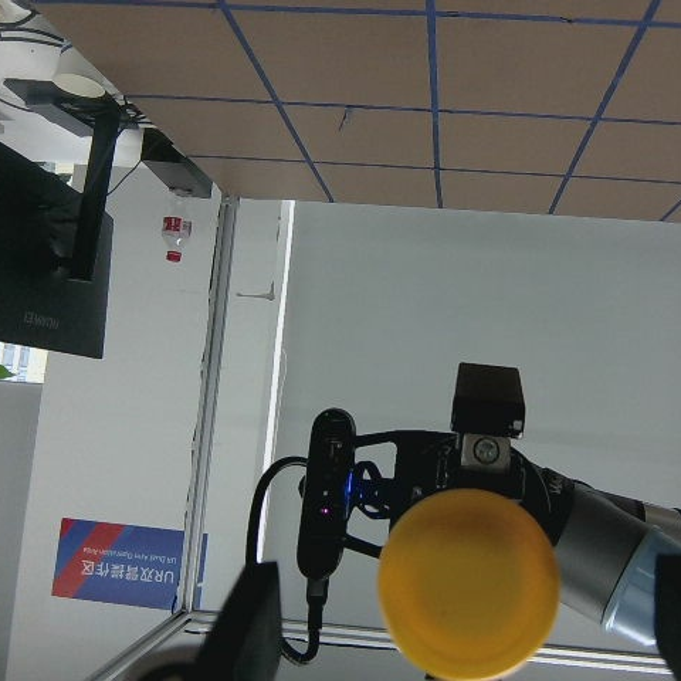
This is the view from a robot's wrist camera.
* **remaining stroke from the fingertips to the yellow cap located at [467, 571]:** 7 cm
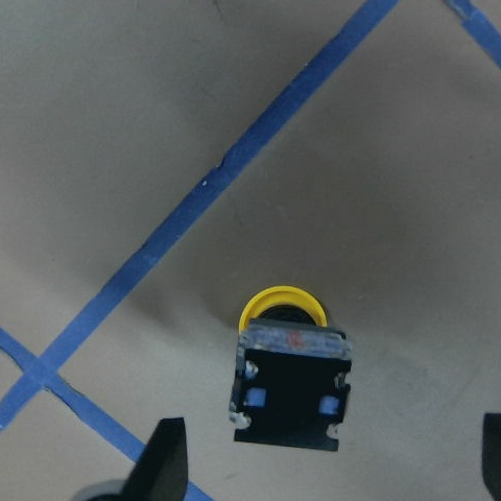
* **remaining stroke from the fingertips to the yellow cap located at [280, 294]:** 6 cm
